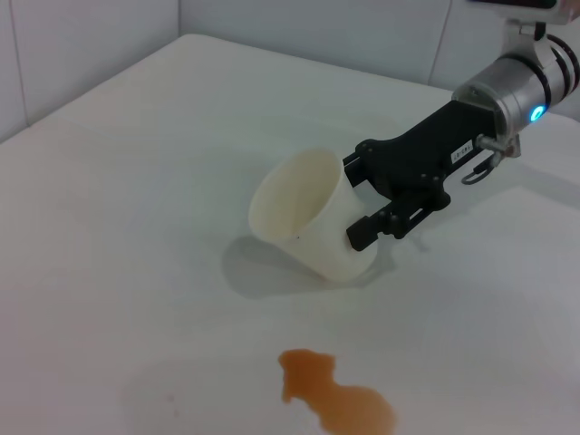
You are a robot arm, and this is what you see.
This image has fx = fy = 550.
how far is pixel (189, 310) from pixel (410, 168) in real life 18.3 cm
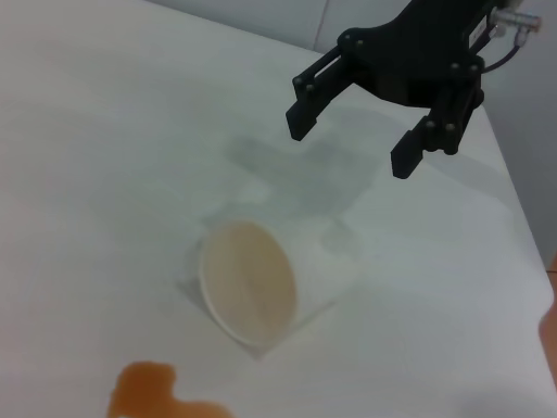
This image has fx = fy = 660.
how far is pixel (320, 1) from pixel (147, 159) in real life 39.1 cm
